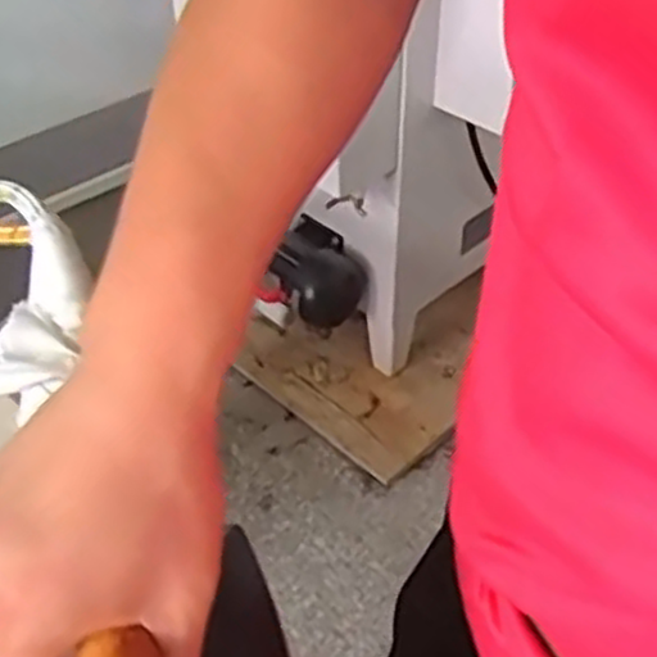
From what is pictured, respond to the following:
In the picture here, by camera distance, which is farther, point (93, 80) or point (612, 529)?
point (93, 80)

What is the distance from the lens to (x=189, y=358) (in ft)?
1.074

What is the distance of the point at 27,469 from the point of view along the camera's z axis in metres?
0.324

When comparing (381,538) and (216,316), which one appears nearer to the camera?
(216,316)

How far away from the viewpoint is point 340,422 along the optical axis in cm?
172.4

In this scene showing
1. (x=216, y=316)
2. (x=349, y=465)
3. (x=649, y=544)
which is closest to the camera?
(x=649, y=544)

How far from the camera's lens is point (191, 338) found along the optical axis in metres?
0.329

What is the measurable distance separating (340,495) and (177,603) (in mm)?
1329

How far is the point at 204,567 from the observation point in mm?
328

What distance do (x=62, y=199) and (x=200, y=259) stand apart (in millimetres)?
1411

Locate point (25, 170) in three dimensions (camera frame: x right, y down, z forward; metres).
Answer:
(-0.515, -0.270, 1.559)

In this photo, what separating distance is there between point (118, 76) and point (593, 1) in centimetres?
144.9

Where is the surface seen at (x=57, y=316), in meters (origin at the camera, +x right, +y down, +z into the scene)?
(-0.128, -0.006, 0.439)

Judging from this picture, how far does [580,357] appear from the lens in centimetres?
27.6

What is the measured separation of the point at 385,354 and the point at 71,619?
4.888 ft

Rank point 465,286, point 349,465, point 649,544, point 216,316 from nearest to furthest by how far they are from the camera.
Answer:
point 649,544 < point 216,316 < point 349,465 < point 465,286

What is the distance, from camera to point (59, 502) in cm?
30.2

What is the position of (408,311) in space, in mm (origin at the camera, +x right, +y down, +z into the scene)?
(151, -33, 1734)

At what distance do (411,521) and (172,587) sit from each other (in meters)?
1.296

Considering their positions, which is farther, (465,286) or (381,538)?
(465,286)

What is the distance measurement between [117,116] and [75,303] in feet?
4.175

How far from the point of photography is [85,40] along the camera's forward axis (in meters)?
1.479

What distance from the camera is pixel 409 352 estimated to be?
71.84 inches
